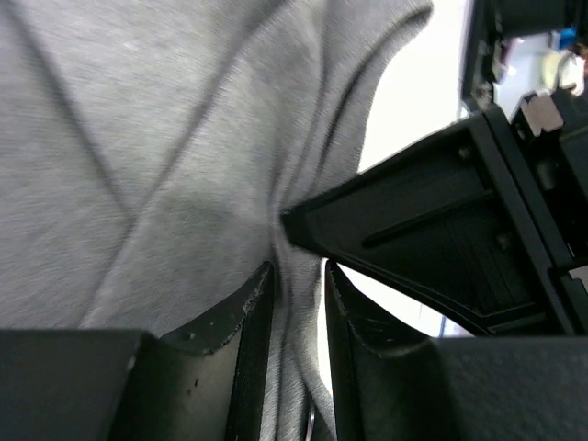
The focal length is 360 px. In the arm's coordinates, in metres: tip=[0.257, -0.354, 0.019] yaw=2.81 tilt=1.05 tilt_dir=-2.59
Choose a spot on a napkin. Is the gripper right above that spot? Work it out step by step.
Napkin: at (184, 147)
Where the gripper would land: (295, 267)
Gap right in the image ≈ -0.043 m
Gap up in the image ≈ 0.047 m
Image right, in the arm's axes = (cos(yaw), sin(yaw)) = (cos(2.81), sin(2.81)) = (-0.946, 0.326)
Image up, in the arm's axes = (-sin(yaw), cos(yaw)) = (-0.326, -0.946)
Move = gap right * image right + gap up * image up = -0.043 * (-0.946, 0.326) + 0.047 * (-0.326, -0.946) = (0.025, -0.058) m
New position = tip + move = (0.257, -0.354) + (0.025, -0.058) = (0.282, -0.412) m
Distance to move = sqrt(0.025^2 + (-0.058)^2) = 0.063 m
Lined up (within 0.02 m)? 0.063 >= 0.02, so no
